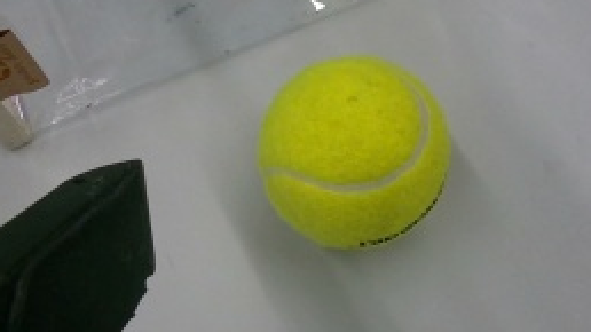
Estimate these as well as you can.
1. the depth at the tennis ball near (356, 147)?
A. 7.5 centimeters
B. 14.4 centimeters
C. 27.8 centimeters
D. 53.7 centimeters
B.
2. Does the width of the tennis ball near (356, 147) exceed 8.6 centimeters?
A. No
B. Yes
A.
